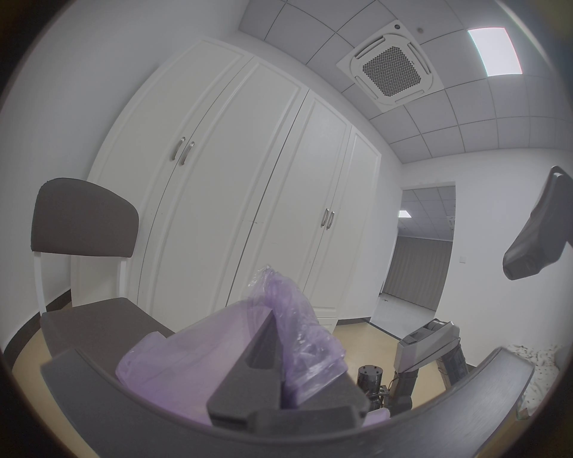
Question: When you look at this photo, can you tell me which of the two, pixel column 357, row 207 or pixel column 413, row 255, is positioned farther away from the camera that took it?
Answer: Pixel column 413, row 255.

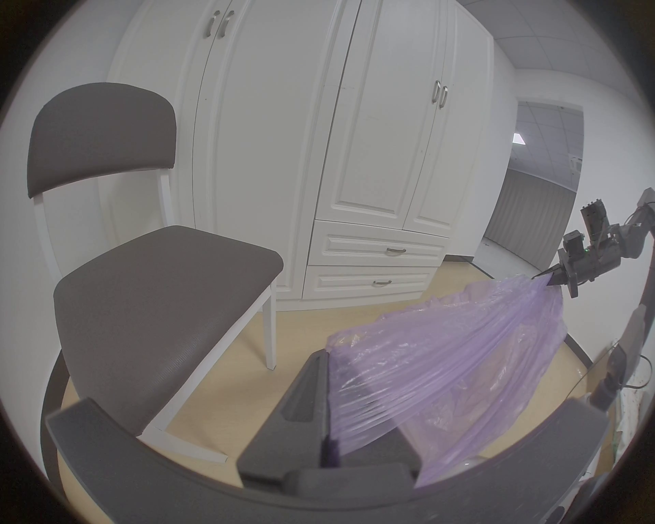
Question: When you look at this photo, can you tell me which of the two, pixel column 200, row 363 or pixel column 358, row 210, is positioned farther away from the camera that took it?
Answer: Pixel column 358, row 210.

